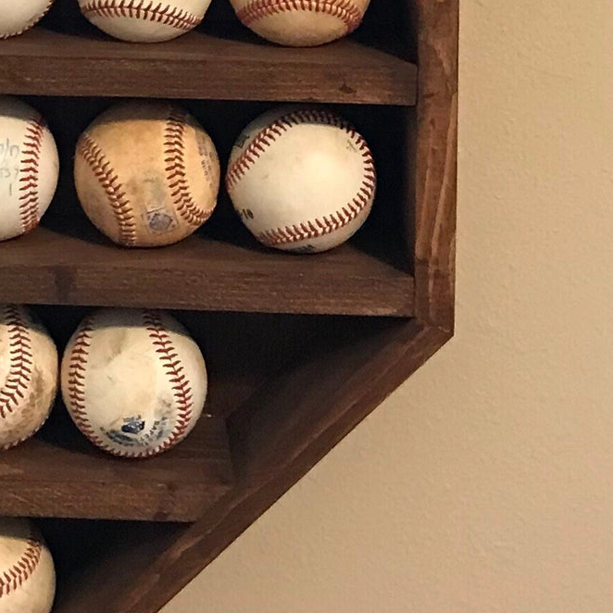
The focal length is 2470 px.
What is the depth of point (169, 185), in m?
1.189
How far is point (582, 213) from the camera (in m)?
1.288
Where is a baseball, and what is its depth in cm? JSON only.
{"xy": [132, 381], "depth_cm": 121.0}
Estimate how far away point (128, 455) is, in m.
1.230
